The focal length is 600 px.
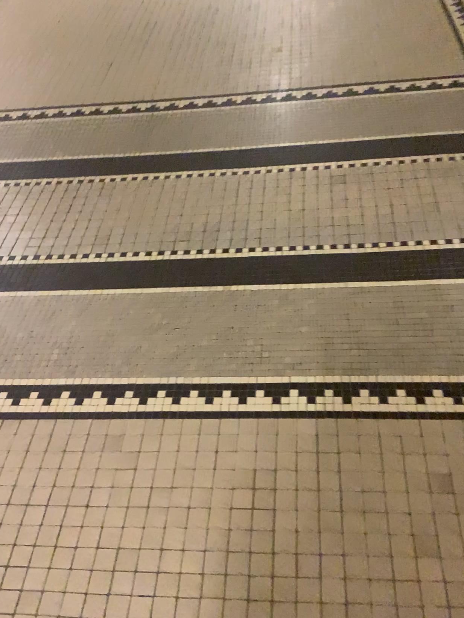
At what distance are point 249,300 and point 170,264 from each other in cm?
29

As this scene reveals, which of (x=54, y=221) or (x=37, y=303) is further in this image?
(x=54, y=221)

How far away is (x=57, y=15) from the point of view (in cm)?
345

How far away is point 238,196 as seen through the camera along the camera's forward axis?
198 centimetres

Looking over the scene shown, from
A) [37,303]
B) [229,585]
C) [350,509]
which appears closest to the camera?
[229,585]

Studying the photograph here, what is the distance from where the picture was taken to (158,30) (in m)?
3.14

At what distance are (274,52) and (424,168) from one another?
1.16 m

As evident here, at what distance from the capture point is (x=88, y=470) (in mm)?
1330

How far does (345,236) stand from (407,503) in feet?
2.79

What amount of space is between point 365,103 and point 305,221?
770mm

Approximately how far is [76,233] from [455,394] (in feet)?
4.12

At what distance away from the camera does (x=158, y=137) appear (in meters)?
2.31

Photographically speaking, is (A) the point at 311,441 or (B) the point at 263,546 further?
(A) the point at 311,441

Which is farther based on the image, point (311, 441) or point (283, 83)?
point (283, 83)

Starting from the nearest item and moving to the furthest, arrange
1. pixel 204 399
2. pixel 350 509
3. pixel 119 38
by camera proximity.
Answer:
pixel 350 509, pixel 204 399, pixel 119 38

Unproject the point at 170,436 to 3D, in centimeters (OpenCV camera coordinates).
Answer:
(-14, 29, 137)

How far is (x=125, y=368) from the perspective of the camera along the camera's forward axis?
1.51m

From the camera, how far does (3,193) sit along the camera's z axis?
2.20 m

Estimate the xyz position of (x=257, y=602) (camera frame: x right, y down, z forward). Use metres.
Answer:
(0.05, 0.53, 1.09)

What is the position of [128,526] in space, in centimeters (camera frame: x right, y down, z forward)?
(-21, 44, 123)

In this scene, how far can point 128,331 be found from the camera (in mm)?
1607

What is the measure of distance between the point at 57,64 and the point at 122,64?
346 mm

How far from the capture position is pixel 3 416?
4.80 feet
